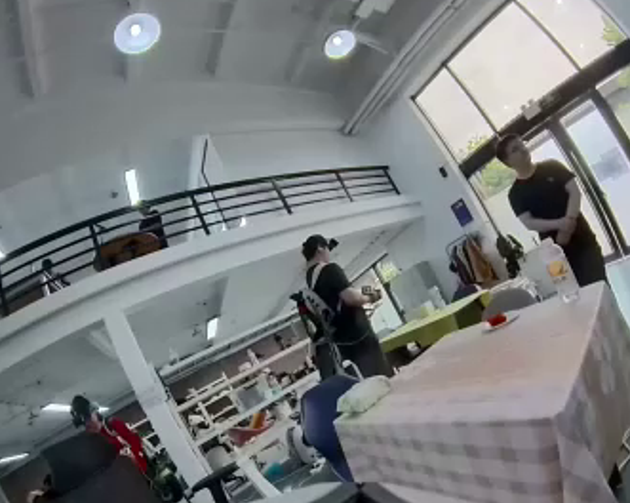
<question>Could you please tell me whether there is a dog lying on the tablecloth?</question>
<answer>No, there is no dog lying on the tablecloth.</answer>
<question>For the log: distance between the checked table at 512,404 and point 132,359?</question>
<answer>3.25 meters.</answer>
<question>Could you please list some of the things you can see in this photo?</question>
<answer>People, table, tablecloth, railing, ceiling lights, shelves</answer>
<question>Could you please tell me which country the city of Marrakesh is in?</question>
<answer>Morocco</answer>
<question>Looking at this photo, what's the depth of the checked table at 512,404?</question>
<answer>0.33 meters.</answer>
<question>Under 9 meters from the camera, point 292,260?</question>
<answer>Yes.</answer>
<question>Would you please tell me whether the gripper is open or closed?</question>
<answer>I'm sorry, but the gripper can't be seen clearly enough in this photo to tell.</answer>
